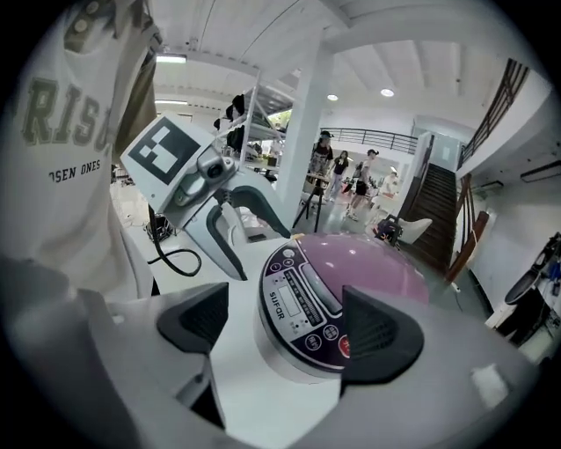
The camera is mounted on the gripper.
extra camera distance the surface at (294, 197) compared to the surface at (182, 193) = 141 centimetres
the surface at (289, 128) or the surface at (306, 112) in front = the surface at (306, 112)
the surface at (300, 121) depth estimate = 109 centimetres
